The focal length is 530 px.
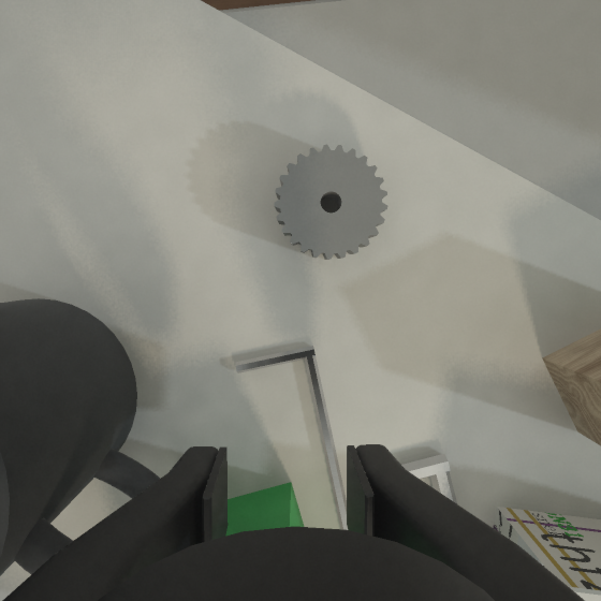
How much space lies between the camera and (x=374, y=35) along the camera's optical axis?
18.0 centimetres

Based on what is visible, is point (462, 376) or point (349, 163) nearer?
point (349, 163)

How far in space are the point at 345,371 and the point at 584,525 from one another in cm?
9.9

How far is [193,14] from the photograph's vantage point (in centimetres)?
17.9

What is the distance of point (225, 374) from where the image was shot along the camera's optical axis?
18.8 cm

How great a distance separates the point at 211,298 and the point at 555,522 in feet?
0.471

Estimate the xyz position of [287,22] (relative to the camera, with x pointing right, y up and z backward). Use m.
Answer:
(-0.005, 0.095, -0.180)

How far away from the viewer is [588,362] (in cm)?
16.7

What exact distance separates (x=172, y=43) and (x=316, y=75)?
5.0 cm

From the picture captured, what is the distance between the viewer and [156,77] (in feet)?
0.593

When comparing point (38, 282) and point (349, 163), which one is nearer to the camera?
point (349, 163)

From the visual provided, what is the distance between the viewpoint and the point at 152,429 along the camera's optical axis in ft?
0.622

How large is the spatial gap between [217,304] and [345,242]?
0.169ft

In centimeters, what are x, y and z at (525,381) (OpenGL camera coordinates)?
(8.0, -2.9, -18.8)

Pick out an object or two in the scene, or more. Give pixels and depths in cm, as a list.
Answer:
- hex key (320,413): 18.6 cm
- gear (339,187): 16.6 cm
- mug (59,422): 13.0 cm

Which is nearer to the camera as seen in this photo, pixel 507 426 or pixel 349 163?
pixel 349 163

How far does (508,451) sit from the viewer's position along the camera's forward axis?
0.624 feet

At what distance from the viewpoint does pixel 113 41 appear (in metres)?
0.180
